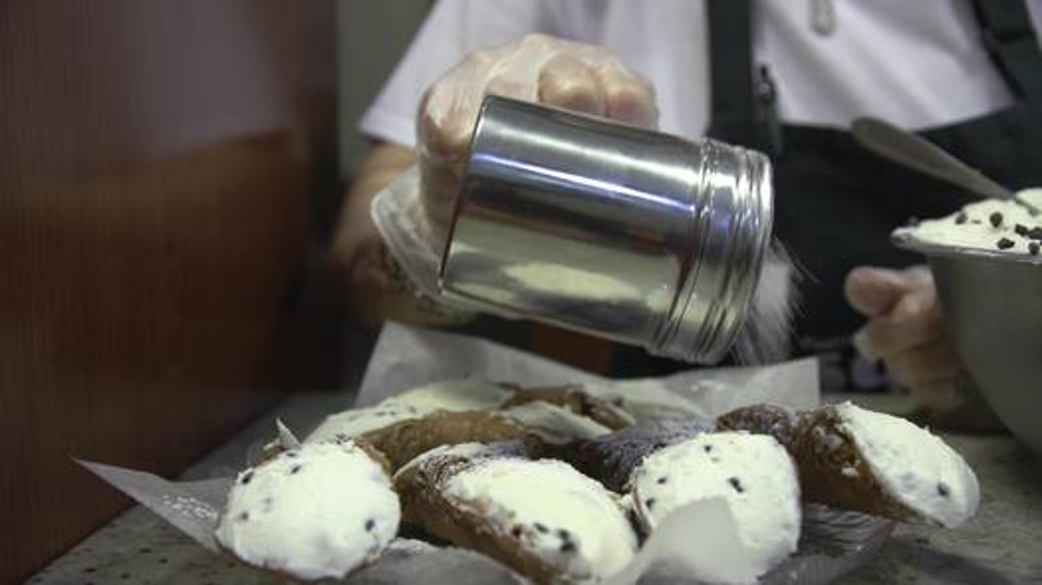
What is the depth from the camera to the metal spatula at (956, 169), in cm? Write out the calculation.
Edge pixels: (850, 125), (1041, 208)
True size across the line of sight ≈ 12.9 cm
Size in the image = √((1041 − 850)² + (208 − 125)²) = 208 px
Focal length ≈ 1090 px
Depth = focal length × true size / size in the image = 1090 × 12.9 / 208 = 67.6 cm
